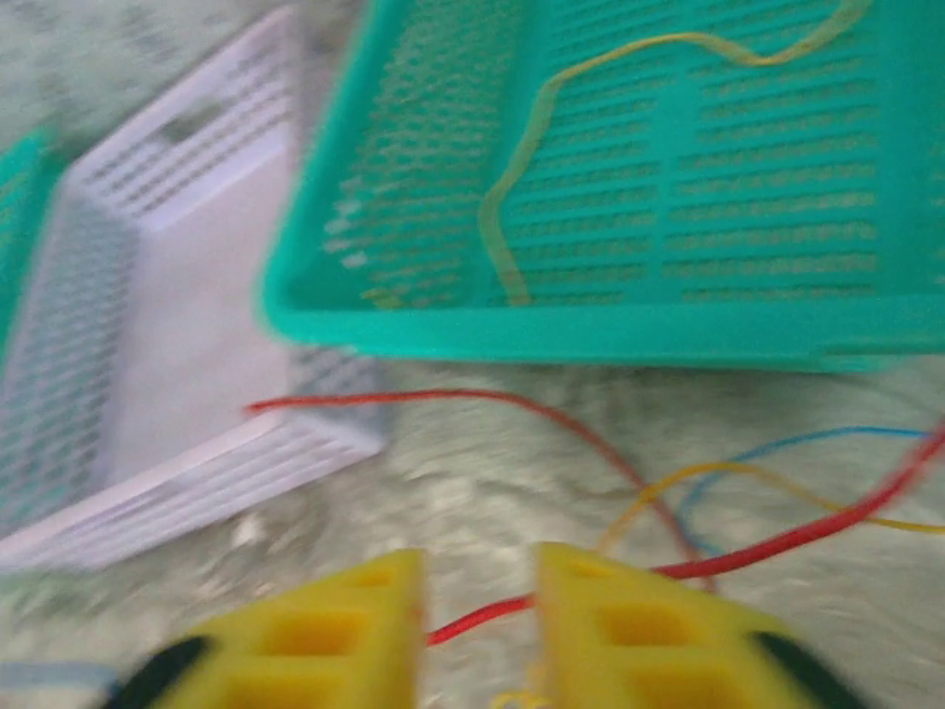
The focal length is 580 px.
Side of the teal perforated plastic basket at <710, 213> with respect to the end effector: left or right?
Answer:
Hmm, right.
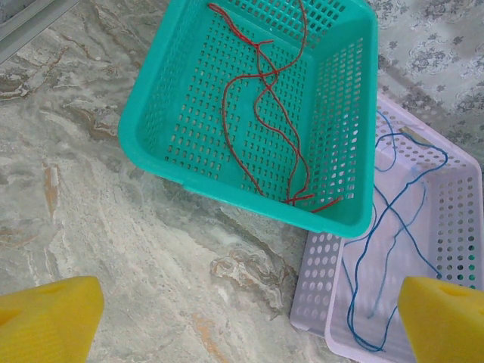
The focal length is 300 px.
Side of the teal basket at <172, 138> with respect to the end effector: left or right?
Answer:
Hmm, left.
